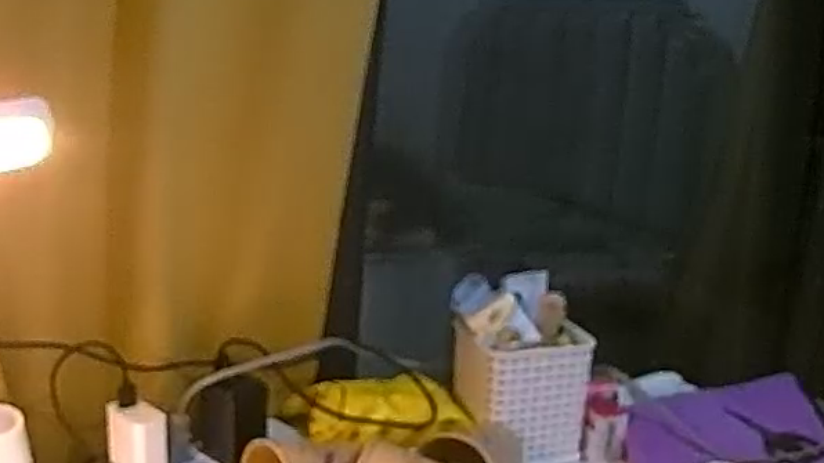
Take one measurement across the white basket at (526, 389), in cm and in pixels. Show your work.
Actual size ~ 11.4 cm
Edges: (456, 391), (586, 394)
Apparent size = sqrt((586 - 456)**2 + (394 - 391)**2) = 130 px
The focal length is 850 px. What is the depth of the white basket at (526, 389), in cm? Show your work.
Depth = focal length * actual size / apparent size = 850 * 11.4 / 130 = 74.5 cm
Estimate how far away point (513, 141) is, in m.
1.007
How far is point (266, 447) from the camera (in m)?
0.600
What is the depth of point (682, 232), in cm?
125.6
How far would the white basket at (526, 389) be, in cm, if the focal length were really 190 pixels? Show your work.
Depth = focal length * actual size / apparent size = 190 * 11.4 / 130 = 16.7 cm
